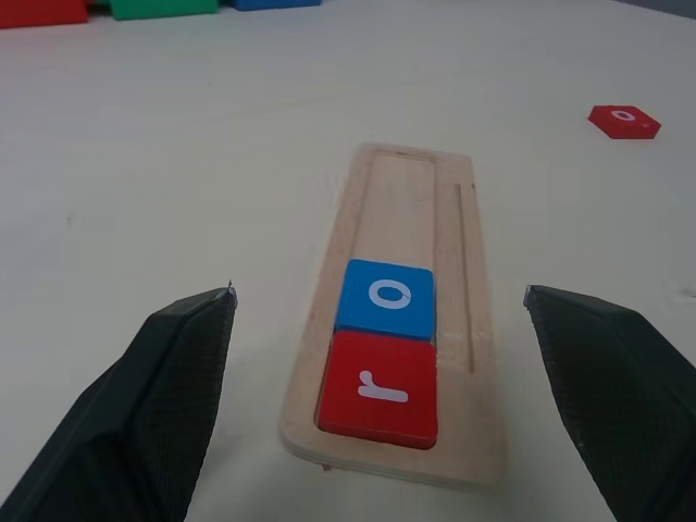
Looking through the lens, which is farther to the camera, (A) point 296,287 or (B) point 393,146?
(B) point 393,146

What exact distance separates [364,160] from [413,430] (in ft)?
0.460

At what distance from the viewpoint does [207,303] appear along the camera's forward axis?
0.087 meters

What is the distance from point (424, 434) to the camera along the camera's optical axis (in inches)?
4.29

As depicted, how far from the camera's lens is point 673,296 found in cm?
16.3

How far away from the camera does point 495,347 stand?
0.464ft

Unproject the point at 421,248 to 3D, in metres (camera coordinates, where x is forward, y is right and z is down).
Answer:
(0.172, 0.030, -0.006)

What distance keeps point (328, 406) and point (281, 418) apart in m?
0.014

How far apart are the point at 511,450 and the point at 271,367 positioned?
2.85 inches

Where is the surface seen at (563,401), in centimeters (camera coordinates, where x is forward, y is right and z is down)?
(8.8, 4.5, 2.9)

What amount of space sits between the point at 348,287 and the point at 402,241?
4.1 cm

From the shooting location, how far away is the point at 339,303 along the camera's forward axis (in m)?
0.138

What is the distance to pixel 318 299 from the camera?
144mm

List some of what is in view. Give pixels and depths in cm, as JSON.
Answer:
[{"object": "letter blocks", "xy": [383, 346], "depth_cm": 12.7}, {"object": "wooden tray", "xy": [462, 273], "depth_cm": 16.1}]

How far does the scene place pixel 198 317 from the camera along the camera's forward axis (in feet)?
0.263

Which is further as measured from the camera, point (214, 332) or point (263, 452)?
point (263, 452)

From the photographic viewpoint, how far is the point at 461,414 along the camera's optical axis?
117mm

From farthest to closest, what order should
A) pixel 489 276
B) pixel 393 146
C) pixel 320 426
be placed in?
pixel 393 146
pixel 489 276
pixel 320 426
